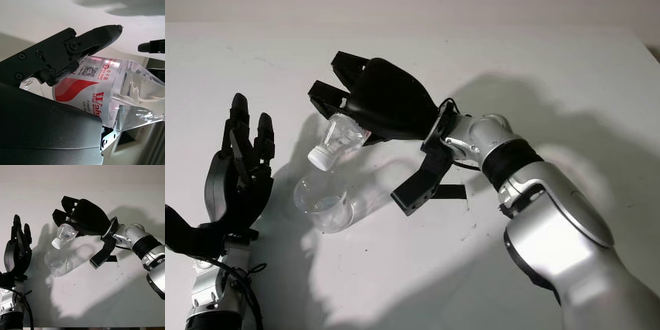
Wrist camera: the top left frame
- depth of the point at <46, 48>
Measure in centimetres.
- 8.3 cm
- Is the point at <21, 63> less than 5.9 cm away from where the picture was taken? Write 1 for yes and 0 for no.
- 0
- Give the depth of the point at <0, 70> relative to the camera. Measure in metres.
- 0.072 m
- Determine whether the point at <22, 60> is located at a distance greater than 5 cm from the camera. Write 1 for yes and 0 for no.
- 1
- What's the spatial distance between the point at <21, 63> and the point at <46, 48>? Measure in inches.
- 0.7 in
